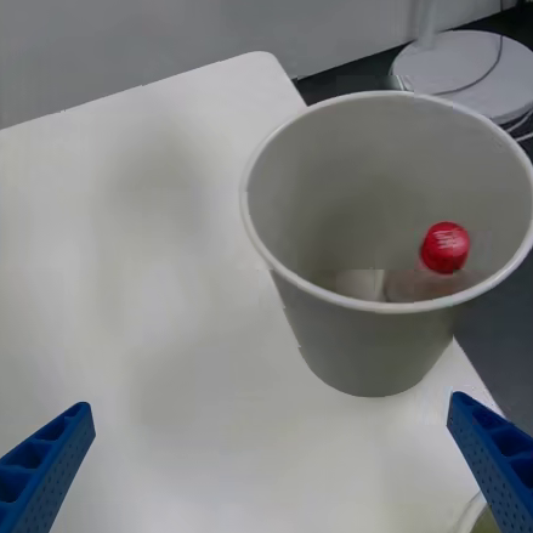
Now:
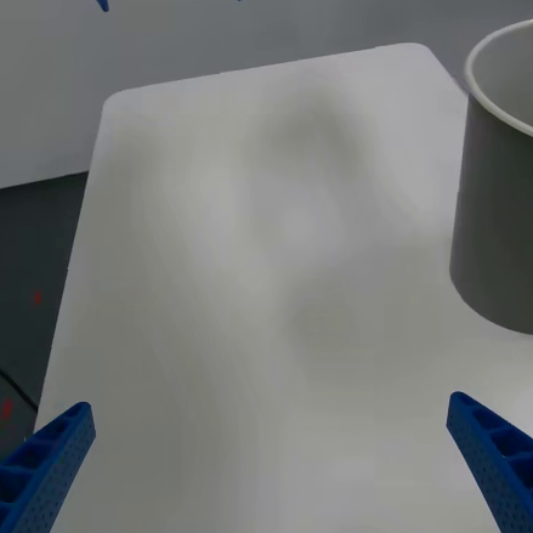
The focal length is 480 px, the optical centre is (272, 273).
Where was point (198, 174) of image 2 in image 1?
[40, 250]
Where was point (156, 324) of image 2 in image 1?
[5, 448]
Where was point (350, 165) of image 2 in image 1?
[196, 218]
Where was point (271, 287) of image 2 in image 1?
[122, 381]
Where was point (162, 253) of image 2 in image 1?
[6, 358]
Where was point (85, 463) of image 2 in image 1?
out of view
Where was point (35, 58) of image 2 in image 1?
out of view
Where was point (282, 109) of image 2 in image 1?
[126, 154]
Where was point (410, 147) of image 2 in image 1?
hidden
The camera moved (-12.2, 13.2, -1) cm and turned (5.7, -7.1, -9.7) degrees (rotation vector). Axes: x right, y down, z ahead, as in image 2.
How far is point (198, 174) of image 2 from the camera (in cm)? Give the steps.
Same point in image 1: (40, 250)
Lens distortion: small
Without the rotation = (40, 250) rotated by (-5.7, 7.1, 9.7) degrees = (113, 266)
Parallax in y = 266 - 174 = 92 px
Pixels from centre = 266 - 273 = -7 px
Depth = (focal length · move down - pixels from centre · move ahead) / parallax = (480 · 13.2 - (-7) · (-1)) / 92 = (6336 - 7) / 92 = 6329 / 92 = 68.8 cm
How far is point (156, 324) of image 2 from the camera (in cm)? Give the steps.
Same point in image 1: (5, 448)
Lens distortion: small
Without the rotation = (5, 448) rotated by (-5.7, 7.1, 9.7) degrees = (42, 449)
Parallax in y = 449 - 324 = 125 px
Pixels from centre = 449 - 273 = 176 px
Depth = (focal length · move down - pixels from centre · move ahead) / parallax = (480 · 13.2 - 176 · (-1)) / 125 = (6336 - (-176)) / 125 = 6512 / 125 = 52.1 cm
